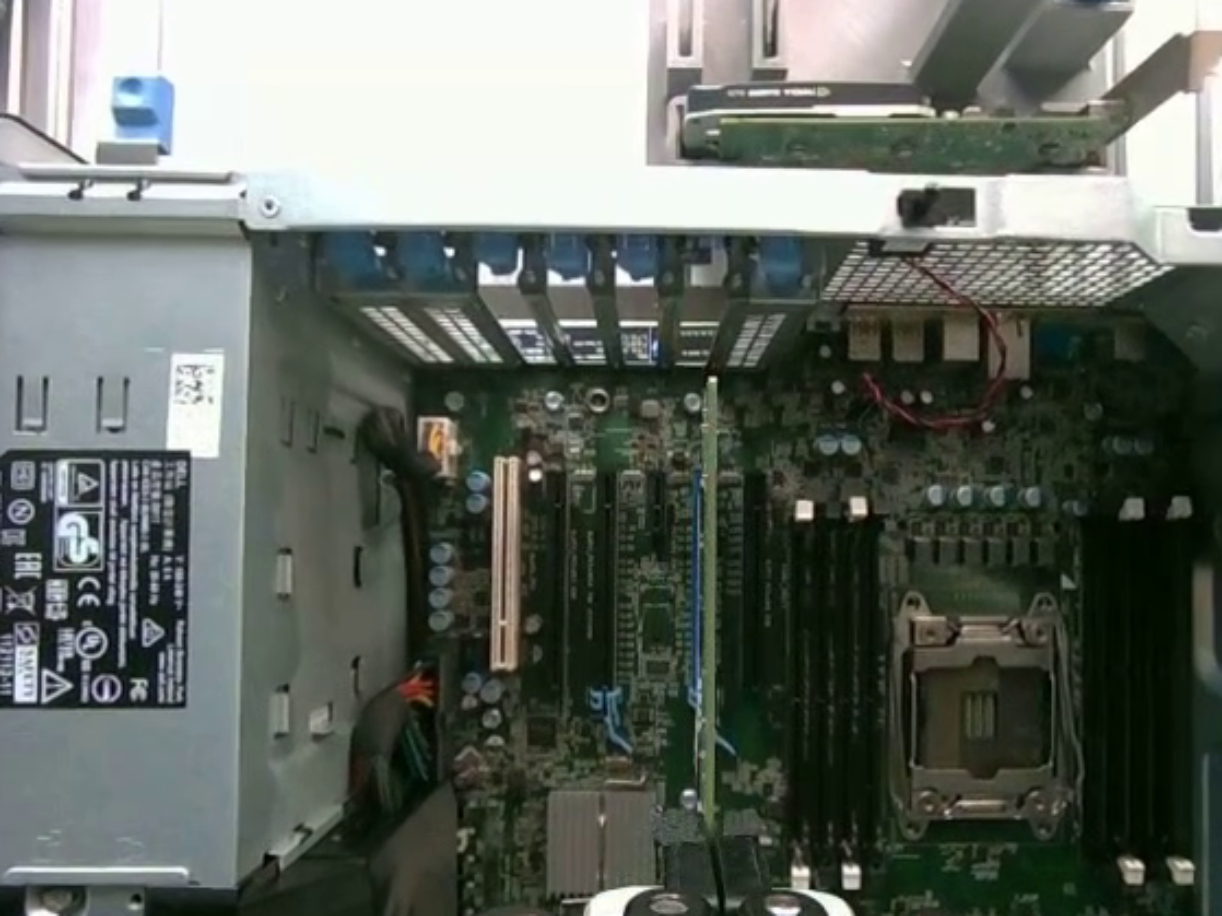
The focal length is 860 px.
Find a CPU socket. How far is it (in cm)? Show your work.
Position in the image: (984, 744)
Opposite edges: (984, 617), (984, 818)
Apparent size = 818 − 617 = 201 px
Real size ≈ 8.3 cm
Depth = focal length × real size ÷ apparent size = 860 × 8.3 ÷ 201 = 35.5 cm
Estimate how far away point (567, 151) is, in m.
0.383
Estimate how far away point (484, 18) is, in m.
0.386
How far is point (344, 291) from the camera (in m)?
0.255
